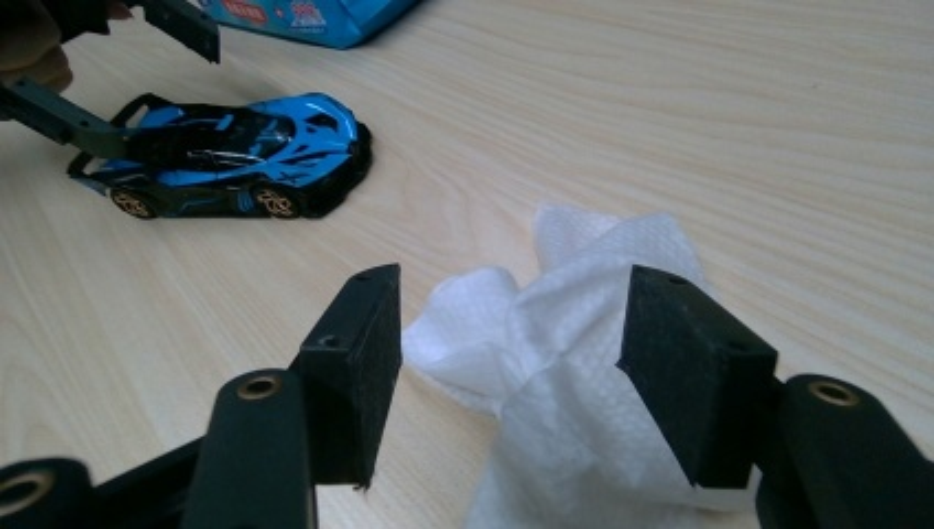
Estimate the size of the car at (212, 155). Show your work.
Actual span ≈ 14.7 cm
Opposite edges: (80, 155), (371, 155)
Span in pixels = 371 - 80 = 291 px
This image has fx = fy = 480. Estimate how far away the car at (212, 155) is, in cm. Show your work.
Depth = focal length × actual span / span in pixels = 480 × 14.7 / 291 = 24.2 cm
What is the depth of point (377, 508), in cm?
13.9
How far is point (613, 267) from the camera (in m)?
0.144
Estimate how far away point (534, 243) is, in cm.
18.6
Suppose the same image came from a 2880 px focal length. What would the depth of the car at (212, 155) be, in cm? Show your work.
Depth = focal length × actual span / span in pixels = 2880 × 14.7 / 291 = 145.5 cm
